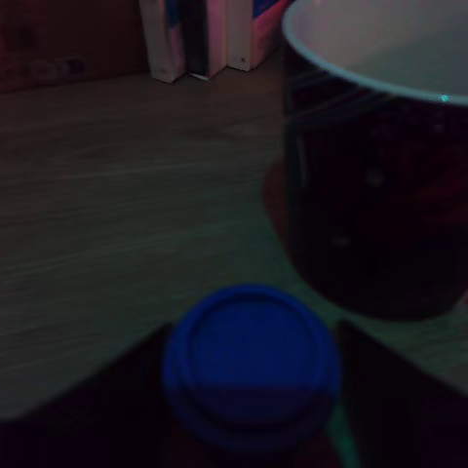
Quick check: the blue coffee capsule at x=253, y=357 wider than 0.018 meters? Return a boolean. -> True
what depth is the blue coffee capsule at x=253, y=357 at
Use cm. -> Approximately 9.0 centimeters.
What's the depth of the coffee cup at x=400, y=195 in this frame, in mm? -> Approximately 103 millimeters.
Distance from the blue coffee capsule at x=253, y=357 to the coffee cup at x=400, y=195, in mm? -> Approximately 51 millimeters.
